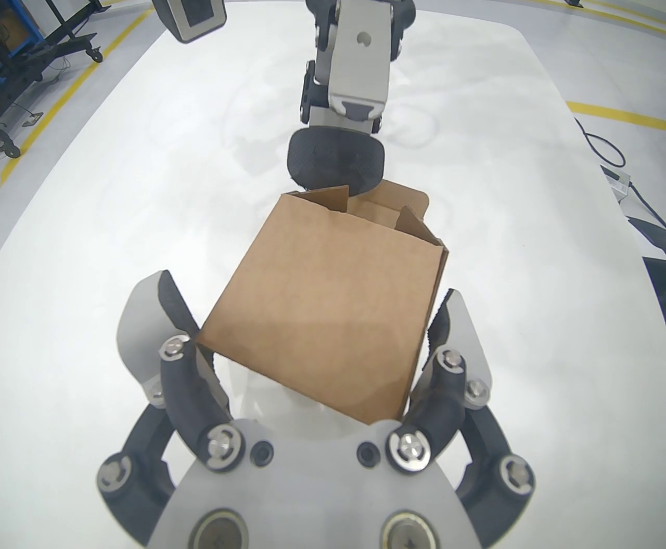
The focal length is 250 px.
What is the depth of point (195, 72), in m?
0.32
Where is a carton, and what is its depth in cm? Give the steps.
Pixel: (329, 305)
Opposite edges: (246, 253), (422, 337)
Size in pixels = sqrt((422 - 246)**2 + (337 - 253)**2) = 195 px
True size ~ 8.0 cm
Depth = focal length * true size / size in pixels = 250 * 8.0 / 195 = 10.3 cm
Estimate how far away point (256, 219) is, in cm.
21.7
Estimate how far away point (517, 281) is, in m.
0.19
